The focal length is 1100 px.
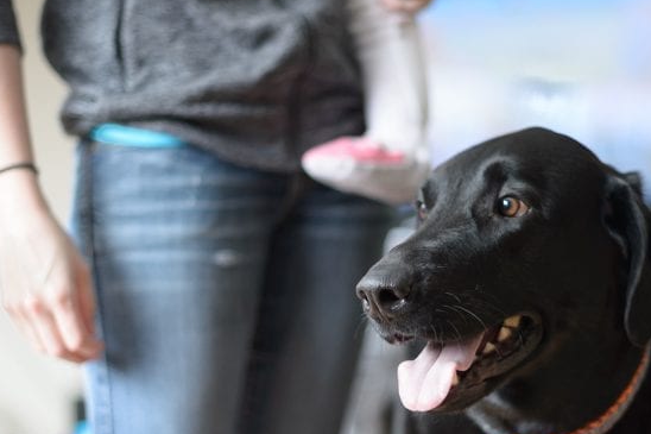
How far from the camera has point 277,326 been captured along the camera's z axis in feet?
3.82

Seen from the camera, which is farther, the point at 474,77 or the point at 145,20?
the point at 474,77

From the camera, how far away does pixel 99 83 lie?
107 centimetres

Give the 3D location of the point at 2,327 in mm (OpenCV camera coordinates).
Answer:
(-985, 338, 3408)

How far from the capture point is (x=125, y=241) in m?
1.05

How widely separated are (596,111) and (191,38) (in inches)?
105

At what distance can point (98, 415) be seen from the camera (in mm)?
1073

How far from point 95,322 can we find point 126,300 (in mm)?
39

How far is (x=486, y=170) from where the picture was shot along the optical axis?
3.74 ft

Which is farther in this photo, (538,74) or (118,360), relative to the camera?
(538,74)

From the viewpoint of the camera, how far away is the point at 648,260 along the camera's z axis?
1126mm

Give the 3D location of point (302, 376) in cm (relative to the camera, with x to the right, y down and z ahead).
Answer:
(-2, 17, 115)

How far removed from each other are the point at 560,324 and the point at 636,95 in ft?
8.37

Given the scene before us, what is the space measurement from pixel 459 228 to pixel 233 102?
26cm

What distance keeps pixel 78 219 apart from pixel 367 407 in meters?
1.75

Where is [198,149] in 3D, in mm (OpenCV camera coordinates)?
(-122, -65, 1069)

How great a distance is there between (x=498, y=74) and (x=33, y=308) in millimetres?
2805

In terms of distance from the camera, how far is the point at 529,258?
1110mm

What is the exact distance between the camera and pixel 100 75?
1067 mm

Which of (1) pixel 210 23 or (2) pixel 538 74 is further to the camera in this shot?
(2) pixel 538 74

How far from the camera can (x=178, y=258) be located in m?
1.04
